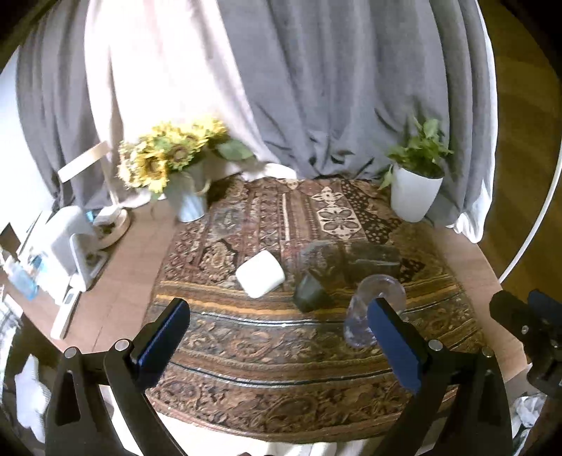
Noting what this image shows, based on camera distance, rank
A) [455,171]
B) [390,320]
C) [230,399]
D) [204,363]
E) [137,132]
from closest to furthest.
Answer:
[390,320] < [230,399] < [204,363] < [455,171] < [137,132]

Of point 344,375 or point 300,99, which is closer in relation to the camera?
point 344,375

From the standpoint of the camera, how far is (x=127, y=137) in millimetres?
540

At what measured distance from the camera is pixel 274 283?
1.179ft

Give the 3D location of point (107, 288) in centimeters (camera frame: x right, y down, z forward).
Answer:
(-41.5, 12.5, 39.1)

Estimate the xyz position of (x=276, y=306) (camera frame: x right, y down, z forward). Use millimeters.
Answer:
(-4, 120, 361)

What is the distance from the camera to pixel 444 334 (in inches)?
10.73

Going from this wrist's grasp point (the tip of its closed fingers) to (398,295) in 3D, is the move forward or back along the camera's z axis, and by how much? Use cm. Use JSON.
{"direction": "forward", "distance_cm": 9.5}

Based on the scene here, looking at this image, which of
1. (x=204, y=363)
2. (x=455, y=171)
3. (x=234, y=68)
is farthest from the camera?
(x=234, y=68)

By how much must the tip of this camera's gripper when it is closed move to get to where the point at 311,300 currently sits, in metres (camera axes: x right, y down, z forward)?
(0.050, 0.063, 0.190)

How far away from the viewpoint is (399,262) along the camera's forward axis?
343 mm

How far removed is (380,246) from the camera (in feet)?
1.22

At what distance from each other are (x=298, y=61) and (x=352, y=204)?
0.41 m

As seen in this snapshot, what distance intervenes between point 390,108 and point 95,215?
1.10m

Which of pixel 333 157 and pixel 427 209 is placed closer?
pixel 427 209

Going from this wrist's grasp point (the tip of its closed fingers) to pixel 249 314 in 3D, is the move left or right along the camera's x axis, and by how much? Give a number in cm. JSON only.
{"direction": "left", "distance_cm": 4.9}

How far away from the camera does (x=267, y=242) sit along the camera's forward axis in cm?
48.1

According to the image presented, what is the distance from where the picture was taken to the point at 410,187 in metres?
0.44

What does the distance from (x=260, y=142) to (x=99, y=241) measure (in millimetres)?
570

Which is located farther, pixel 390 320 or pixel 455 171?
pixel 455 171

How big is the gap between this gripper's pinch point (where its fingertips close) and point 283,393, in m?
0.22

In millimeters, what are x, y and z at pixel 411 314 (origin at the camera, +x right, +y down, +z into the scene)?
(240, 141, 317)

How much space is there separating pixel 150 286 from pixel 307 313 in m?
0.33

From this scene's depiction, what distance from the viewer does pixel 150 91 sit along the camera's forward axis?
415mm

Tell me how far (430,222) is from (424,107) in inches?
12.42

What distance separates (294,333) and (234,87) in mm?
609

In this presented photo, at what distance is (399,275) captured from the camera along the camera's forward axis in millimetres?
386
